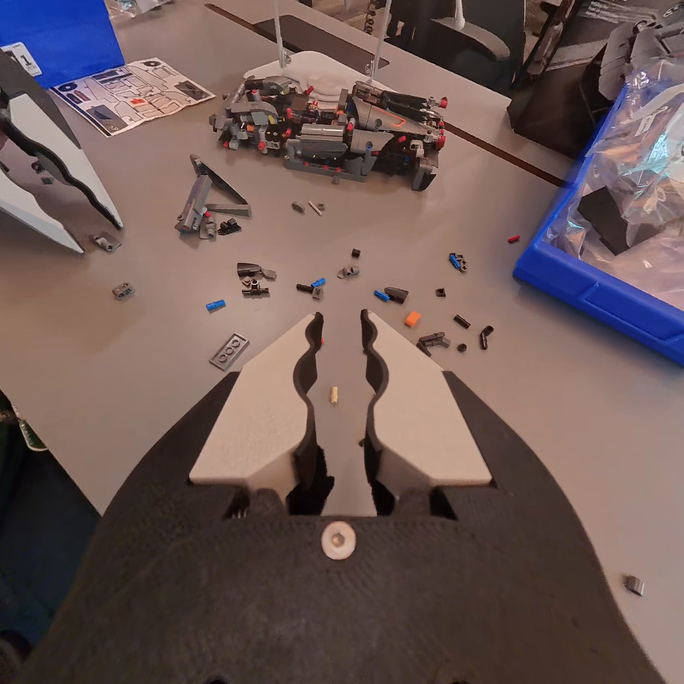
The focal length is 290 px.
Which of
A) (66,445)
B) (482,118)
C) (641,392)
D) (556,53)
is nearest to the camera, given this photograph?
(66,445)

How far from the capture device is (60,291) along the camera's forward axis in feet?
0.827

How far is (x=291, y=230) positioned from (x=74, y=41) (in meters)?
0.408

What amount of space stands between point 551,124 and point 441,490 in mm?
567

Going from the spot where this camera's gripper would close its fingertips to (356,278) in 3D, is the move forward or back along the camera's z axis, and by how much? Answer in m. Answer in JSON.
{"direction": "forward", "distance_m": 0.138}

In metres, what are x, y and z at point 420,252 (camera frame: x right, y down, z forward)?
(0.086, -0.098, 0.314)

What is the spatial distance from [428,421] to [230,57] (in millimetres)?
661

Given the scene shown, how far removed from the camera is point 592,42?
343 millimetres

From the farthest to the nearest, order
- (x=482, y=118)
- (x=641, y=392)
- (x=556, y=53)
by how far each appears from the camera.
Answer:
(x=482, y=118)
(x=556, y=53)
(x=641, y=392)

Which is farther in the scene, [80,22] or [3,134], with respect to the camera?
[80,22]

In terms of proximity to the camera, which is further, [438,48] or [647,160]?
[438,48]

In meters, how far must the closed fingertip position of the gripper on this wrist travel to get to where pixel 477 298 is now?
0.197

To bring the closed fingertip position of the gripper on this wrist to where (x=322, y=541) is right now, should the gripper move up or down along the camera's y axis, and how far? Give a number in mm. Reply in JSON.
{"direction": "down", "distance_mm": 49}

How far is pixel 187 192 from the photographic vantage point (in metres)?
0.323

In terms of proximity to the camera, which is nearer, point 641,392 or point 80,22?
point 641,392

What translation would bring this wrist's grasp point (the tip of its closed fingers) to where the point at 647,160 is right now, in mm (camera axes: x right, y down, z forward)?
(246, -132, 80)

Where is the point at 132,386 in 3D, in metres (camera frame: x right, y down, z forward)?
(-0.162, 0.034, 0.222)

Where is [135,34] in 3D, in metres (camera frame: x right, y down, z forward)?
(-0.343, -0.510, 0.477)

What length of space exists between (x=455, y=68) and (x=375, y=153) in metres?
0.810

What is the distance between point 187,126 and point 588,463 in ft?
1.868

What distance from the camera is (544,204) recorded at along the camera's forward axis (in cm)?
37.0

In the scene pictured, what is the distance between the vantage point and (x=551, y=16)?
36.67 inches

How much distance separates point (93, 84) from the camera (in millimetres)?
398

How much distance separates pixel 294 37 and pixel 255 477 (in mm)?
751

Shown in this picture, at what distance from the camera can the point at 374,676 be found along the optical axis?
0.120 feet

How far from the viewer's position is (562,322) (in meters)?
0.287

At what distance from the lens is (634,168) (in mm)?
231
